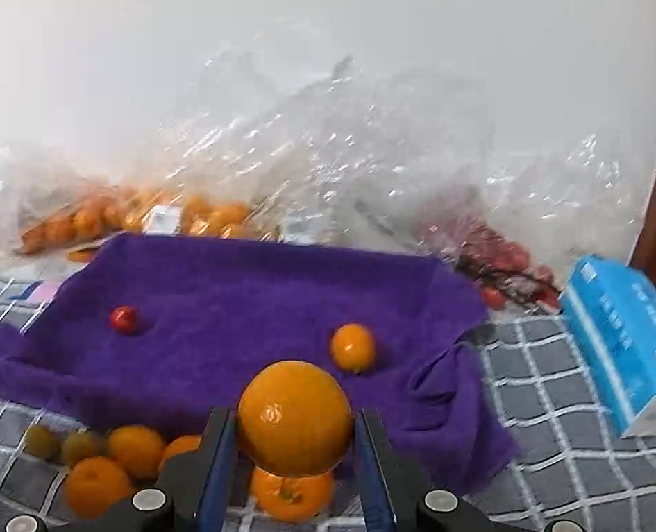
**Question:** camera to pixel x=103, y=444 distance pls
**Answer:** 22.2 cm.

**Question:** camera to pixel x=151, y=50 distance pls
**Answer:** 46.0 cm.

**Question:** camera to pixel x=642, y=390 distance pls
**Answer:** 23.3 cm.

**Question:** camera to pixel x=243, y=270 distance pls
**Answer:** 40.2 cm.

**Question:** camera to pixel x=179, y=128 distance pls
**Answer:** 44.1 cm.

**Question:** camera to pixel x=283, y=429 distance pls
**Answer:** 10.4 cm.

